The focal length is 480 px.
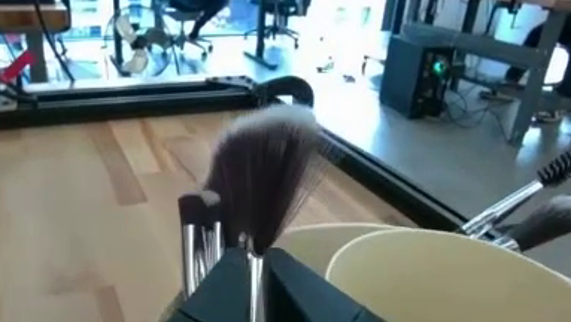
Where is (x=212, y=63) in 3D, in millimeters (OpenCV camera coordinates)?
(-621, -816, 4073)

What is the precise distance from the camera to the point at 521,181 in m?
2.637

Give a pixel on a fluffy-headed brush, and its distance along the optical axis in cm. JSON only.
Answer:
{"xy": [263, 181], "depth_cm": 13.0}

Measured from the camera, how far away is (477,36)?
336.3 cm

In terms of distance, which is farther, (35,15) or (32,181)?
(35,15)

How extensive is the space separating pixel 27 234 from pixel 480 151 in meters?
2.957

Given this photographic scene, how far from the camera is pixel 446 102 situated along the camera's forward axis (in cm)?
350.3

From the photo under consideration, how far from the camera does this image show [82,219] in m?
0.339

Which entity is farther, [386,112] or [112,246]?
[386,112]

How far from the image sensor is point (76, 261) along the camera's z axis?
0.957 ft

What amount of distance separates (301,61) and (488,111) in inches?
63.07

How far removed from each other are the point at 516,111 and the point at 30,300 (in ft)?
11.479

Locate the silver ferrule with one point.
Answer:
(190, 251)

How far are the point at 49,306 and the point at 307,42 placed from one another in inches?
189.63

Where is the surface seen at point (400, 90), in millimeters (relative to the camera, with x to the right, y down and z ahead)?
(761, -475, 3455)

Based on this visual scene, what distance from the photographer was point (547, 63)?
305.4cm

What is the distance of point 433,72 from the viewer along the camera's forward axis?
10.971 ft

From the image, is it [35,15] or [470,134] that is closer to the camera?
[35,15]

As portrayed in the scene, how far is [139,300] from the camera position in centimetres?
26.7
